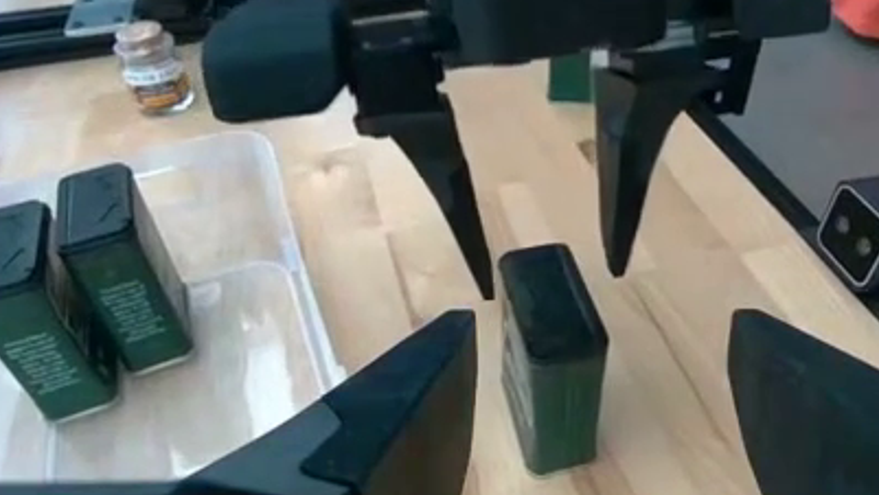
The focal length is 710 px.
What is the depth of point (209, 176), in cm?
46.7
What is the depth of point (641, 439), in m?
0.317
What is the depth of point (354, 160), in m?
0.480
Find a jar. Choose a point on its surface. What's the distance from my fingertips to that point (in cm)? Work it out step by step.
Where the fingertips would meet: at (600, 352), depth: about 11.0 cm
Jar: at (156, 71), depth: about 50.7 cm
Forward = object depth - fingertip depth = 50.7 - 11.0 = 39.7 cm
Right of the fingertips: about -28.1 cm
Down from the fingertips: about -13.2 cm
Straight-line distance = sqrt(forward^2 + right^2 + down^2) = sqrt(39.7^2 + (-28.1)^2 + (-13.2)^2) = 50.4 cm
